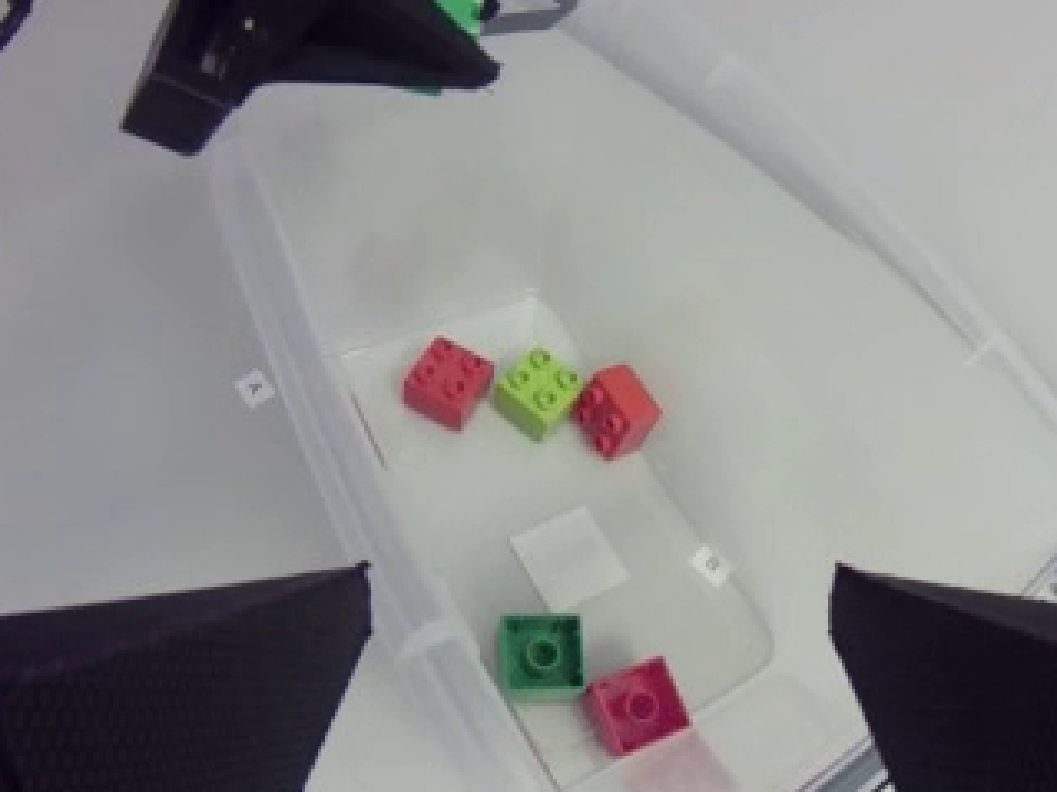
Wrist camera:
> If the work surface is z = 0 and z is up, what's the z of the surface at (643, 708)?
20 millimetres
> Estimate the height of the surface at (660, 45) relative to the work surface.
167 millimetres
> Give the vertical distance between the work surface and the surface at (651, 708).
22 millimetres
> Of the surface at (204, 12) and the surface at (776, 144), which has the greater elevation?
The surface at (204, 12)
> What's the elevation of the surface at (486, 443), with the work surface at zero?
0 millimetres
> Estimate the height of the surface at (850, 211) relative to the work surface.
174 millimetres
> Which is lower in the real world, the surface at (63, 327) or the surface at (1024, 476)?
The surface at (63, 327)
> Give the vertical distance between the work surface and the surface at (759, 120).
171 millimetres
